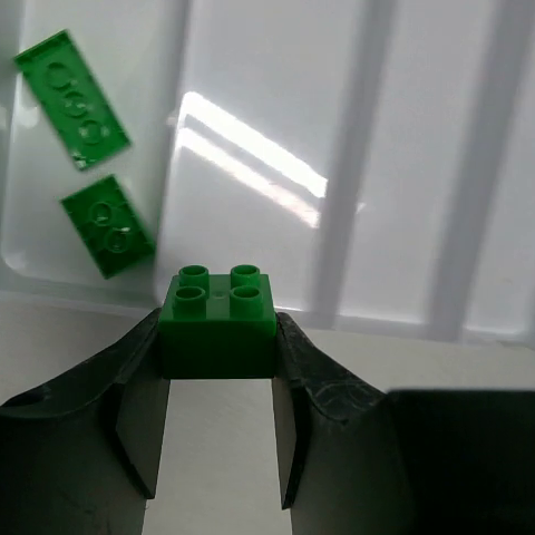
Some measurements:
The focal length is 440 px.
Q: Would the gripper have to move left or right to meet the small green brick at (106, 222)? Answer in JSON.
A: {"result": "left"}
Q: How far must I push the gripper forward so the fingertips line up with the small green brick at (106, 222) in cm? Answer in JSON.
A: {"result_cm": 9.3}
